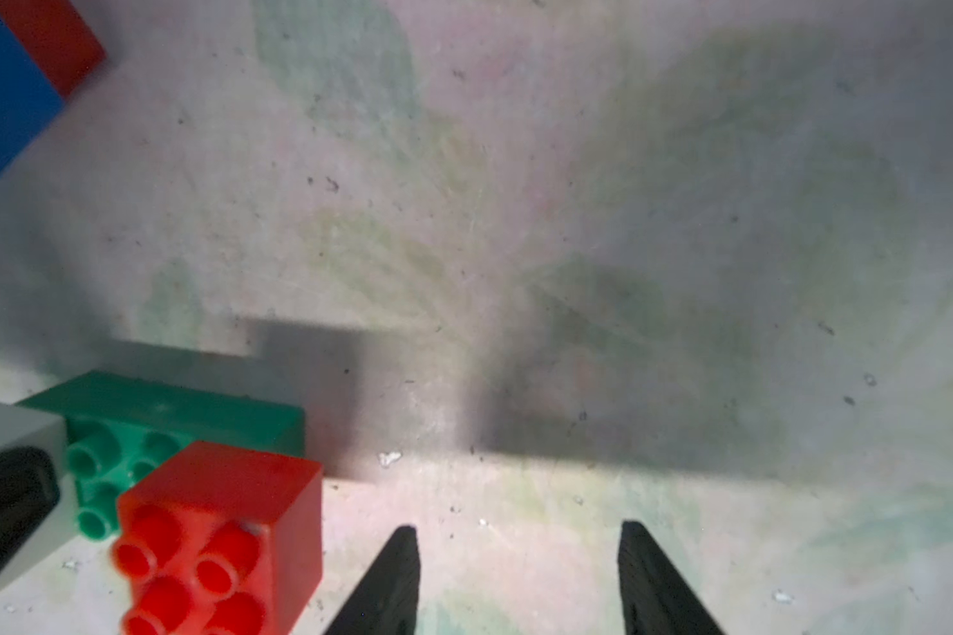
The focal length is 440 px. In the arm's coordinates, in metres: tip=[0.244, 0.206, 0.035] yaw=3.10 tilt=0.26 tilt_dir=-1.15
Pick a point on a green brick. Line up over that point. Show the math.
Green brick: at (136, 420)
Spot straight below the gripper: (521, 470)
Offset right in the picture ≈ -0.092 m
Offset up in the picture ≈ 0.019 m
Picture right, in the arm's axes = (cos(yaw), sin(yaw)) = (cos(3.10), sin(3.10)) = (-0.999, 0.042)
Picture up, in the arm's axes = (-sin(yaw), cos(yaw)) = (-0.042, -0.999)
Move = offset right × picture right + offset up × picture up = -0.092 × (-0.999, 0.042) + 0.019 × (-0.042, -0.999) = (0.091, -0.023) m
Target = tip + move = (0.244, 0.206) + (0.091, -0.023) = (0.335, 0.183) m
Length of the move = √(0.091² + (-0.023)²) = 0.094 m
Lined up before the move (within 0.02 m)? 0.094 ≥ 0.02, so no
